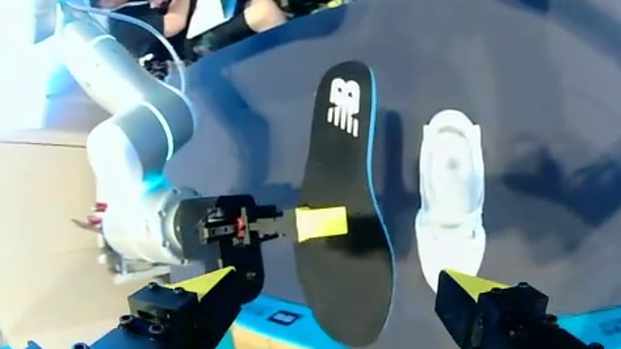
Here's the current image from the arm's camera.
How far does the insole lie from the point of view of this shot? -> Roughly 22.8 cm from the viewpoint.
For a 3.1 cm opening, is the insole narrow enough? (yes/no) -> No
